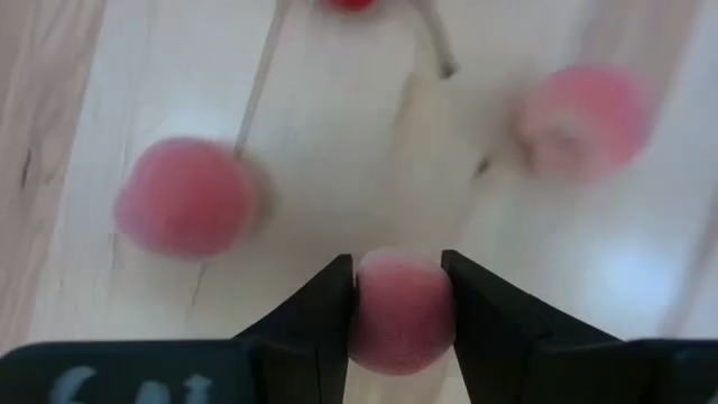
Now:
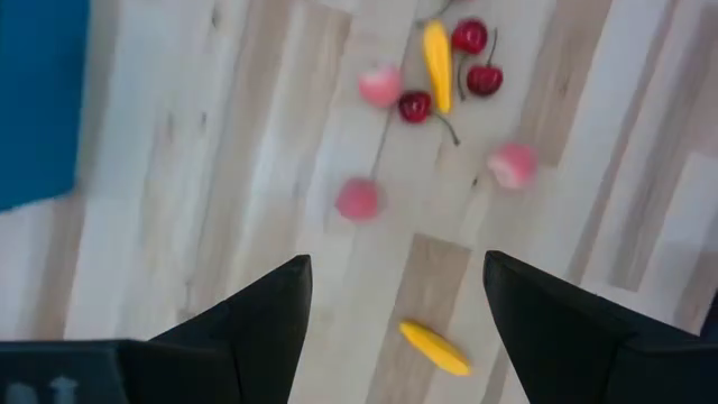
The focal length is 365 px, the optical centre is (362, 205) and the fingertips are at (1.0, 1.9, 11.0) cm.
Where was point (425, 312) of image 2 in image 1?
out of view
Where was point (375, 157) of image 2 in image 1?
[249, 96]
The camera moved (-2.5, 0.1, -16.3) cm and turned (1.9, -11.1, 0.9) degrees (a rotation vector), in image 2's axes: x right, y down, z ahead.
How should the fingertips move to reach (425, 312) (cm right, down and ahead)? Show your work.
In image 1: out of view, so can't triangulate
Estimated depth: about 28.7 cm
Right of the camera = (x - centre x) * depth / focal length = (425 - 362) * 28.7 / 365 = 5.0 cm
Down from the camera = (y - centre y) * depth / focal length = (312 - 205) * 28.7 / 365 = 8.4 cm
From the fingertips = (right, down, depth) - fingertips = (5.0, 8.4, 28.7) - (1.0, 1.9, 11.0) = (4.0, 6.5, 17.7) cm
Between the fingers? no
